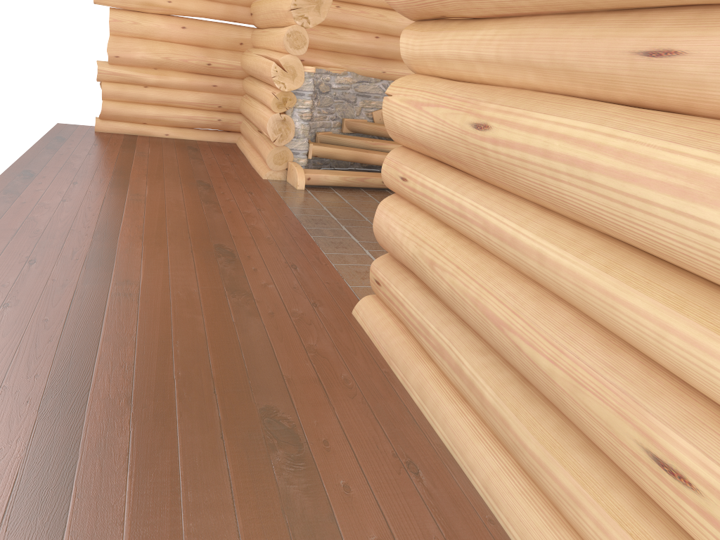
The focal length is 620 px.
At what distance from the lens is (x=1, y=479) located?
93.2 inches

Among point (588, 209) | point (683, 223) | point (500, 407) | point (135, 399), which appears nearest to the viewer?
point (683, 223)

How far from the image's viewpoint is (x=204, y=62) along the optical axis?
10425 mm

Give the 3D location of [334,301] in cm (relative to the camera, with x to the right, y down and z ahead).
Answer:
(-19, 23, 451)

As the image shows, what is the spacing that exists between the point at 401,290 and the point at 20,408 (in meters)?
2.08

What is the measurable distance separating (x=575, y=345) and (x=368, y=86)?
319 inches

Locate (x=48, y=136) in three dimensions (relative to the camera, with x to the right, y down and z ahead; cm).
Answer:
(-470, -201, 943)

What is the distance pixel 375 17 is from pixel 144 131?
14.2ft

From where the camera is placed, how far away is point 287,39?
771cm

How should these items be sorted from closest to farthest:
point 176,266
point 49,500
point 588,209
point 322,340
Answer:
point 588,209 < point 49,500 < point 322,340 < point 176,266

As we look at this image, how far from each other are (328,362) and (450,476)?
1.11 m

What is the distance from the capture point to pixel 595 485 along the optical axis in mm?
2123

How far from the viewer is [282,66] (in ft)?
26.1

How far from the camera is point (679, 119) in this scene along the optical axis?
1.90 meters

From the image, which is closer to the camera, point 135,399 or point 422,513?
point 422,513

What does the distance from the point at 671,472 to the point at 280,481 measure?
4.85 feet

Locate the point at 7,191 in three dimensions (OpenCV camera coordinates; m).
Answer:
(-3.52, -0.78, 6.23)

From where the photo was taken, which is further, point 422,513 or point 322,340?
point 322,340

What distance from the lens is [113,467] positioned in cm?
251

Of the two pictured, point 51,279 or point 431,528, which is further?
point 51,279

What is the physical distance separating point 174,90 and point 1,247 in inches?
257

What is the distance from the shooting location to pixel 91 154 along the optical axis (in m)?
8.54

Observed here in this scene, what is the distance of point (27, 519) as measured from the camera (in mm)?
2196
